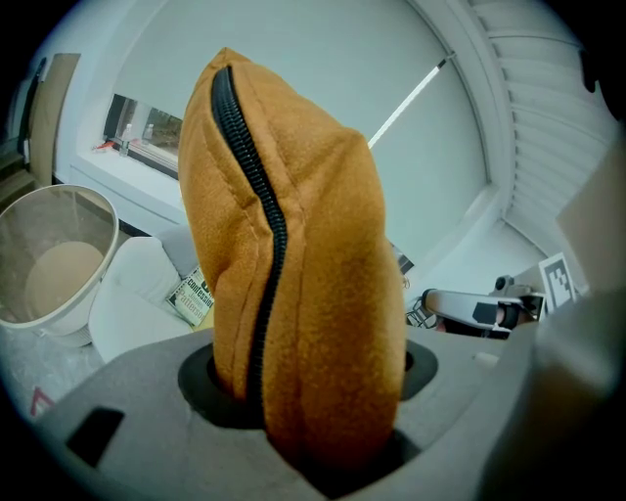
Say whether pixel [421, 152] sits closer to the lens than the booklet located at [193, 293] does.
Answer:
no
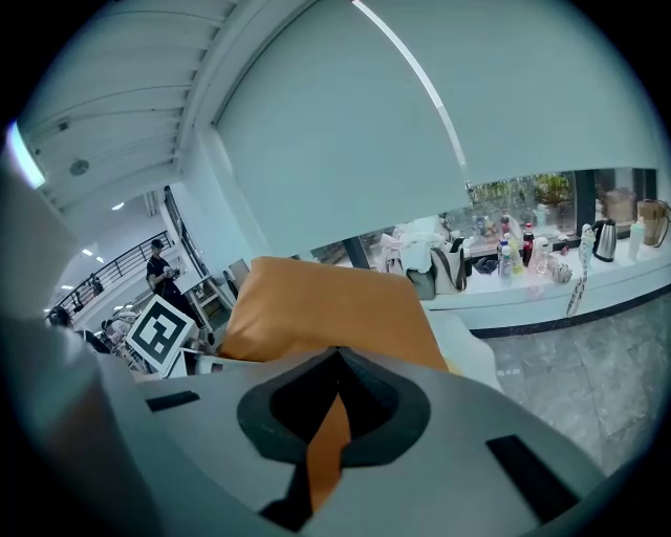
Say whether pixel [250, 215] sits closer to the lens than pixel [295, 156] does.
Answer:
no
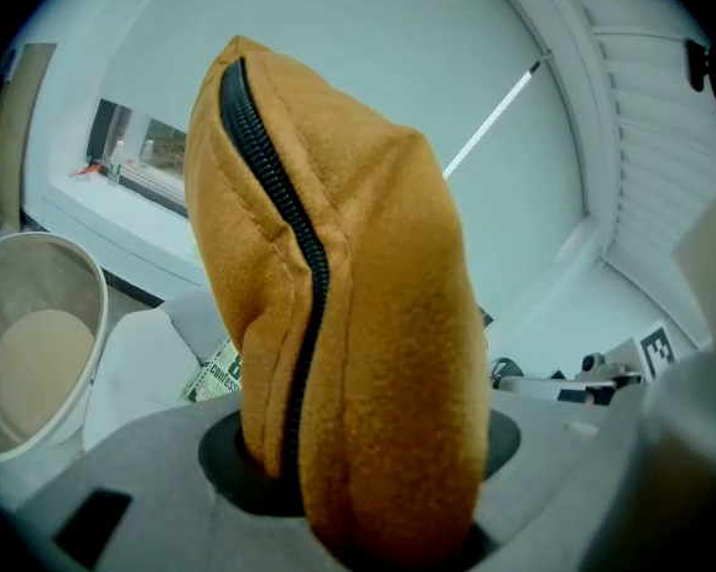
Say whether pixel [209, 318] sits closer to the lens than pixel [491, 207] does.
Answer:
yes
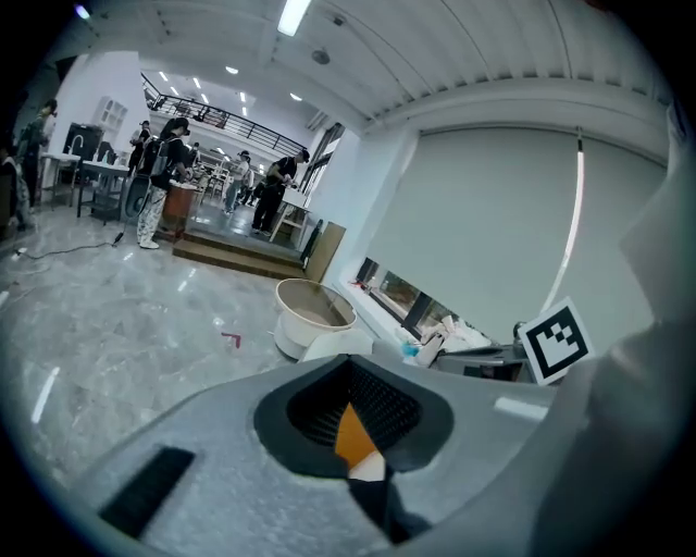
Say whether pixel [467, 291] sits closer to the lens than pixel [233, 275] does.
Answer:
yes
